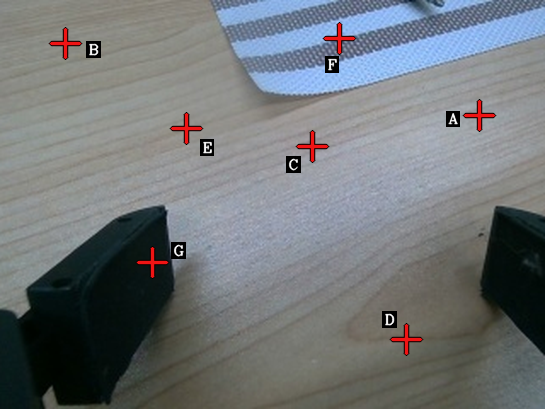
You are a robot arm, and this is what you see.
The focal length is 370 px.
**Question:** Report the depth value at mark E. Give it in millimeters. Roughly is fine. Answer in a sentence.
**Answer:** The distance from the camera to mark E comes out to 128 millimeters.

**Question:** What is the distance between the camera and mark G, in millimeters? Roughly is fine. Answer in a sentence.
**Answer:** Mark G has a depth from the camera of 82 millimeters.

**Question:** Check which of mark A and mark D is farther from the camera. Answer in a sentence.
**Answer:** Of the pair mark A and mark D, the one farther out is mark A.

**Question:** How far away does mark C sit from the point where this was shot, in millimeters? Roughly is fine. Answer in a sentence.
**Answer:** The camera is separated from mark C by 122 millimeters.

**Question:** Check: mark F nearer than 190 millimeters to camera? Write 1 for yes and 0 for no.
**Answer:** 1

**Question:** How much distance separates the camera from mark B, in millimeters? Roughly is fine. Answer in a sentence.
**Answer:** Mark B is at a depth of 149 millimeters.

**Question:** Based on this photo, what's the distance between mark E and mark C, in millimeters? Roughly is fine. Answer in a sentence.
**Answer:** The real-world distance between mark E and mark C is approximately 43 millimeters.

